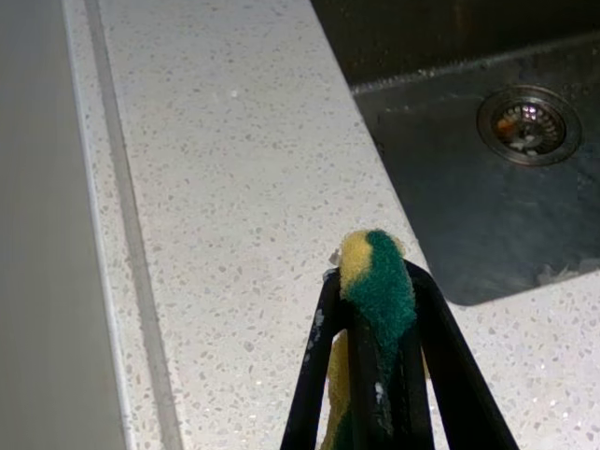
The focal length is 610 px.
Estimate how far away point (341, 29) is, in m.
0.641
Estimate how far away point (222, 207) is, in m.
0.374
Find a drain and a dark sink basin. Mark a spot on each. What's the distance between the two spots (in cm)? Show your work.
Drain: at (529, 125), depth ≈ 69.8 cm
Dark sink basin: at (512, 60), depth ≈ 73.2 cm
Offset across the image ≈ 9.0 cm
Depth offset = 73.2 - 69.8 = 3.4 cm
Distance = sqrt(offset across the image^2 + depth offset^2) = sqrt(9.0^2 + 3.4^2) = 9.6 cm
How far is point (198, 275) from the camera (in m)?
0.351
